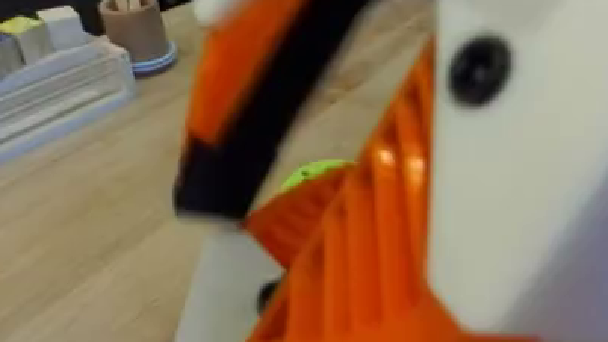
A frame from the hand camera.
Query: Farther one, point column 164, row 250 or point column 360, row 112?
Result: point column 360, row 112
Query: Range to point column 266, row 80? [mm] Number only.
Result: 182
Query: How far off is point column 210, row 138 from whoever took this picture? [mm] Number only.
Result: 189
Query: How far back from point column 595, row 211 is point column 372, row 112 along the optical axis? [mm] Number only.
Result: 476
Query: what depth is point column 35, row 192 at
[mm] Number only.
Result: 451
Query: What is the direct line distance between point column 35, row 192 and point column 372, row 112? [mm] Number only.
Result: 302
